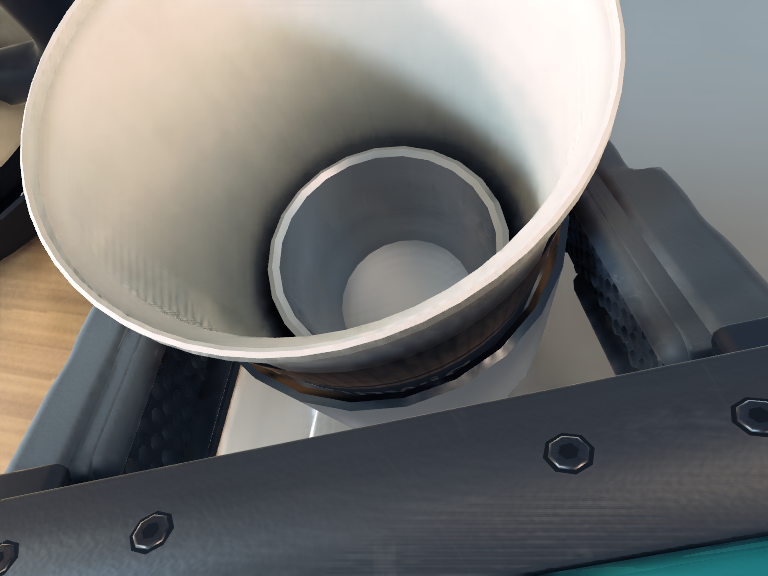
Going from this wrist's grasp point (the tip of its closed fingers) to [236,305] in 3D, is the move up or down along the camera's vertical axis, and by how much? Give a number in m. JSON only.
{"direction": "down", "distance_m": 0.021}

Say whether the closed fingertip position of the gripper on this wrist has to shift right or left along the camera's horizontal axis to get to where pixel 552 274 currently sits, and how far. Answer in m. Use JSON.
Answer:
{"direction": "right", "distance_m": 0.035}

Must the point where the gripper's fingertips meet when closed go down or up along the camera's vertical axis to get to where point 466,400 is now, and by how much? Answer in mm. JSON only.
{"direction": "down", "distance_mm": 41}

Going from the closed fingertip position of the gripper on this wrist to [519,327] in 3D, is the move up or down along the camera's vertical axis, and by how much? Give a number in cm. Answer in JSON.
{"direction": "down", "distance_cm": 2.5}

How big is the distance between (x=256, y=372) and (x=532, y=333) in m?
0.058

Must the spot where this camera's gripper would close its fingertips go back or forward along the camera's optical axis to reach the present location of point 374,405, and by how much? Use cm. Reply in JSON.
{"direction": "back", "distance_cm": 3.1}

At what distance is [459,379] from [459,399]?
1.3 centimetres

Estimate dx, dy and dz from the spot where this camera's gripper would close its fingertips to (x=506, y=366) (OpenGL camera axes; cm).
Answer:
(2.7, -3.3, 2.2)

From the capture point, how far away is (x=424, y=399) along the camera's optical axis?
0.121 m

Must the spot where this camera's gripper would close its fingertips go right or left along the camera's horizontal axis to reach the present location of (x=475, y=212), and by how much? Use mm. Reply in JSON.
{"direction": "right", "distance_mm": 26}

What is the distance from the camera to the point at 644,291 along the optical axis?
0.091 metres

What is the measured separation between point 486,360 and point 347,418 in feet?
0.122

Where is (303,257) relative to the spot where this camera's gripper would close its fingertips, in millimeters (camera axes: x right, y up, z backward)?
(-20, -9, -19)

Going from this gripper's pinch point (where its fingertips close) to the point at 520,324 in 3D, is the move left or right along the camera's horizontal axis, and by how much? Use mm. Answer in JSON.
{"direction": "right", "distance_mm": 28}

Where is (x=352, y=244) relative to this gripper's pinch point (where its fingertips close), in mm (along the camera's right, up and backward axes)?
(-8, -4, -36)

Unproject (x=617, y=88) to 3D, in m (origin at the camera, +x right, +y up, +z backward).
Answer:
(0.030, 0.025, -0.079)

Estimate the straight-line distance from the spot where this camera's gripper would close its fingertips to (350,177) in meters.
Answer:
0.021

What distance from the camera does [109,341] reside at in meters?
0.112

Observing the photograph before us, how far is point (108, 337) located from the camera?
113mm

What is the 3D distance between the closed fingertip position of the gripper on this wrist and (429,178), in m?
0.024
